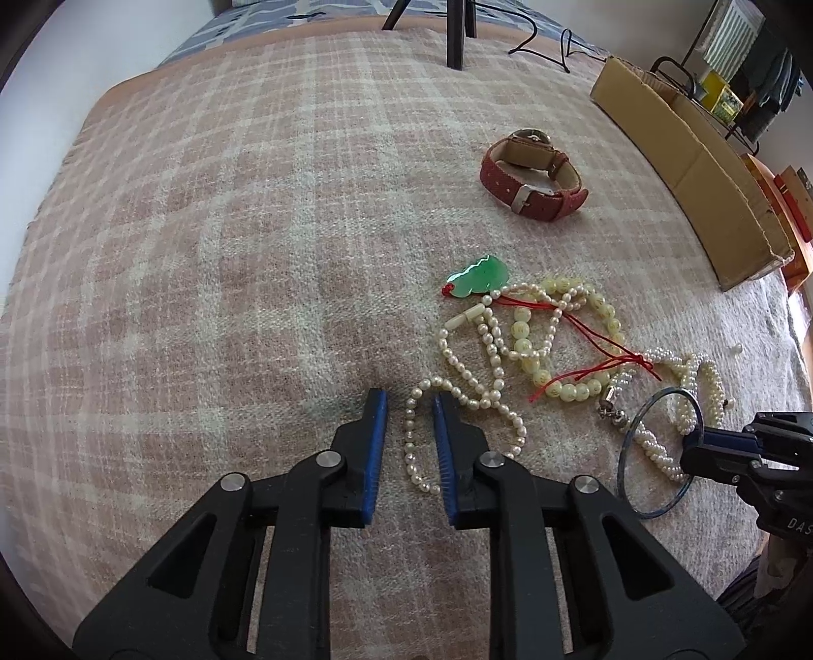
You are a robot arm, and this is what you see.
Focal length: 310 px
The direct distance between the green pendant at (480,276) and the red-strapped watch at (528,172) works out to 9 cm.
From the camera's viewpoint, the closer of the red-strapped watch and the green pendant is the green pendant.
